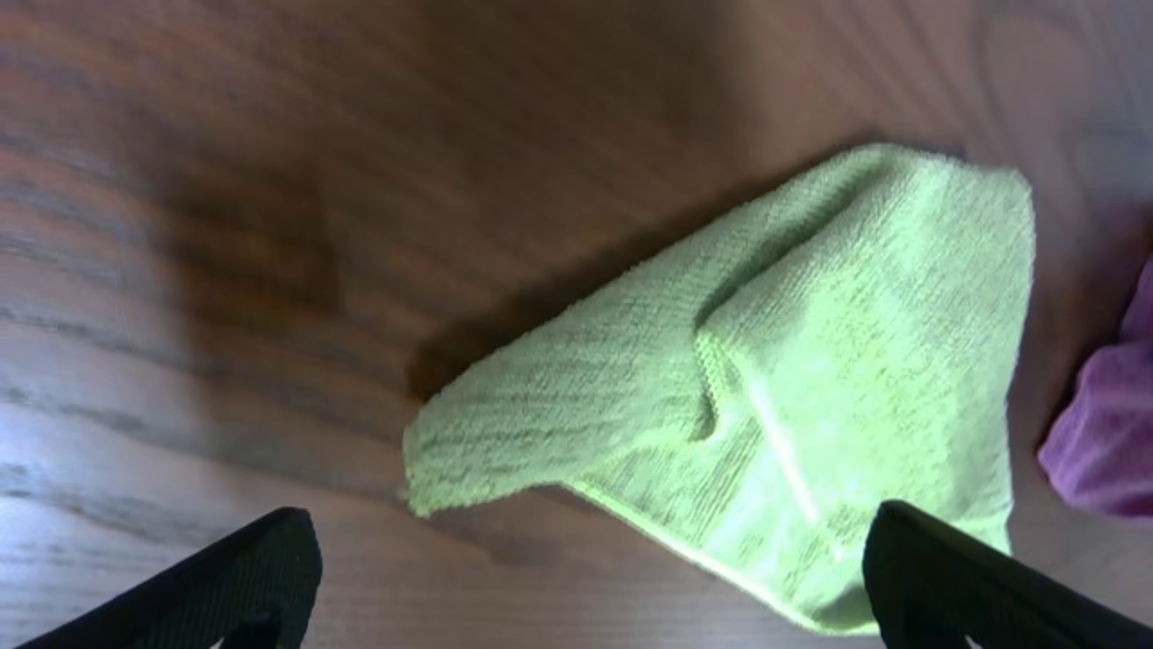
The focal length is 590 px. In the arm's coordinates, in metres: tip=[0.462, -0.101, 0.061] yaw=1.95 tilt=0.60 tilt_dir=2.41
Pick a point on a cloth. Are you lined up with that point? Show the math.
Cloth: pixel (813, 361)
Going straight down, the gripper lands at: (479, 445)
Offset right in the image: about 0.107 m
Offset up in the image: about 0.007 m
Image right, in the arm's axes = (cos(yaw), sin(yaw)) = (cos(1.95), sin(1.95)) = (-0.370, 0.929)
Image up, in the arm's axes = (-sin(yaw), cos(yaw)) = (-0.929, -0.370)
Move = offset right * image right + offset up * image up = 0.107 * (-0.370, 0.929) + 0.007 * (-0.929, -0.370) = (-0.046, 0.097) m
Target = tip + move = (0.462, -0.101) + (-0.046, 0.097) = (0.416, -0.004) m
Distance to move = sqrt((-0.046)^2 + 0.097^2) = 0.107 m
Lined up (within 0.02 m)? 0.107 >= 0.02, so no
